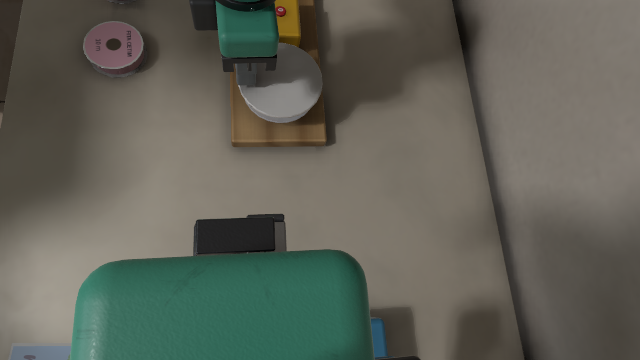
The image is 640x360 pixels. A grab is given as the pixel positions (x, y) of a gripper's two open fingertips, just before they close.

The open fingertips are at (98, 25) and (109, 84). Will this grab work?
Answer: Yes

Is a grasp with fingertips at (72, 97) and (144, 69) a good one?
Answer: No

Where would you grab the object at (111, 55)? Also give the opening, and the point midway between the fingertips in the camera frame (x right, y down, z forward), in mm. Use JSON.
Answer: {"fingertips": [[81, 64], [151, 40]], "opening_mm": 90, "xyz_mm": [-259, -164, 506]}

